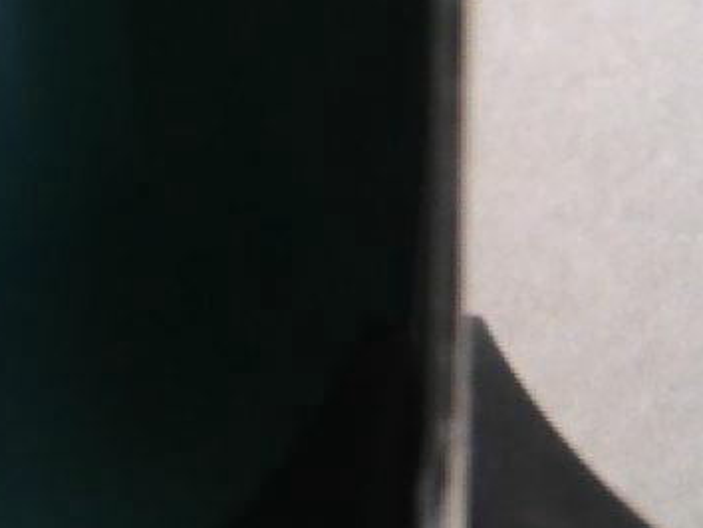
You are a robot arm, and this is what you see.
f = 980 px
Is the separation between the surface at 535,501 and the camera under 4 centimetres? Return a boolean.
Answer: false
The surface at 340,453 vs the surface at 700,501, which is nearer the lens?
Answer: surface at 340,453
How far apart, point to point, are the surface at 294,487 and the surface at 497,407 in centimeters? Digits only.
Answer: 2.1
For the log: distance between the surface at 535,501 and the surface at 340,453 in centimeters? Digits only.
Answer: 1.8
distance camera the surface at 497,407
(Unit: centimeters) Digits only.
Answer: 9.4
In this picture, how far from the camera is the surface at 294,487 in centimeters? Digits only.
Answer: 8.4
